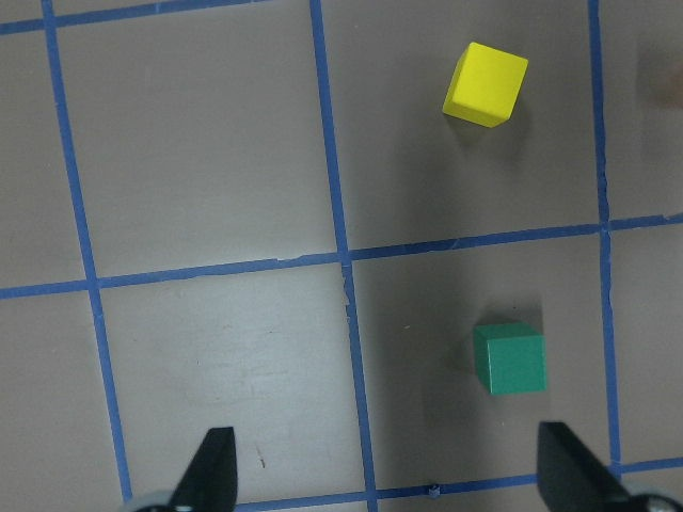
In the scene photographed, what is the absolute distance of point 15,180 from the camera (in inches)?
18.03

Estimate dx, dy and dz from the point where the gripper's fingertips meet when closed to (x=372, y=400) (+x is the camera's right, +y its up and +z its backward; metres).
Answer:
(0.015, -0.080, -0.317)

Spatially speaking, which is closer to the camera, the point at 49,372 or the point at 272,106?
the point at 272,106

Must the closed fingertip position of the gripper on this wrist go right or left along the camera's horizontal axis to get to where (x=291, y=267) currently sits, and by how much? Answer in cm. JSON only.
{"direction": "left", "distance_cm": 6.2}

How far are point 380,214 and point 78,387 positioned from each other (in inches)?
13.21

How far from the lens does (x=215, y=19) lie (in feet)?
1.448

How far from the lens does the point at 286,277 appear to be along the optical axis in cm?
46.5

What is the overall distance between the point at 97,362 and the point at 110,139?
0.212 m

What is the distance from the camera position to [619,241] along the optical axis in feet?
1.505

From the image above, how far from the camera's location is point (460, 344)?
470mm

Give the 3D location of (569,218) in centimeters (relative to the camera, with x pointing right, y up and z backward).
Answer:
(20.8, 3.7, -45.7)

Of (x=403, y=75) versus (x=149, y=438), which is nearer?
(x=403, y=75)

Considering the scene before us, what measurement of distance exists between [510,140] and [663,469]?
0.355 m

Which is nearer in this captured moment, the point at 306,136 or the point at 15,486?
the point at 306,136

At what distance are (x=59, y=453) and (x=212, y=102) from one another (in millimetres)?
373

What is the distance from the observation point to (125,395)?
0.479 metres

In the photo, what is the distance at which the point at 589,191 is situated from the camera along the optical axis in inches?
17.87

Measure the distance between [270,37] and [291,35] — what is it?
1.9 centimetres

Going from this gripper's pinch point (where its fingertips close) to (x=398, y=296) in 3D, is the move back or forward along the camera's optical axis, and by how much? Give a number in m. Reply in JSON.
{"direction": "forward", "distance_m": 0.306}

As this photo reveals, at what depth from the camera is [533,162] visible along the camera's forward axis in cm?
45.2

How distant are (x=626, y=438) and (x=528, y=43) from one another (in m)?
0.385

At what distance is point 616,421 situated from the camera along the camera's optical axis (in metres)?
0.477

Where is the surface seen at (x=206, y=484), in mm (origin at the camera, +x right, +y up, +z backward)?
(-32, -53, -117)

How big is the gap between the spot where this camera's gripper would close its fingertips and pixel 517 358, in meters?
0.295

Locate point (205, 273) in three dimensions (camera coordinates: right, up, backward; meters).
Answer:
(-0.131, -0.015, -0.466)
